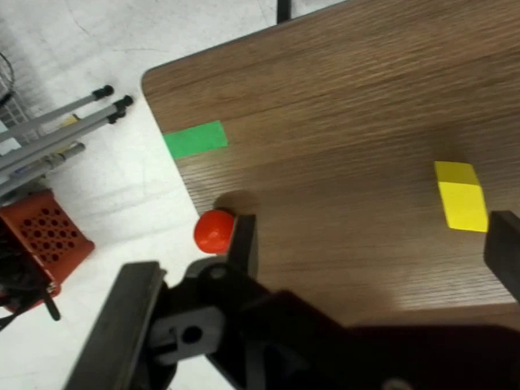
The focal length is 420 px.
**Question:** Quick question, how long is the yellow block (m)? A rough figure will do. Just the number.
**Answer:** 0.05

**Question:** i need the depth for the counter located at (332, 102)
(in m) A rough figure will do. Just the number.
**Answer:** 0.34

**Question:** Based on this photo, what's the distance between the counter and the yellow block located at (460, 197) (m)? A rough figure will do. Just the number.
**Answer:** 0.12

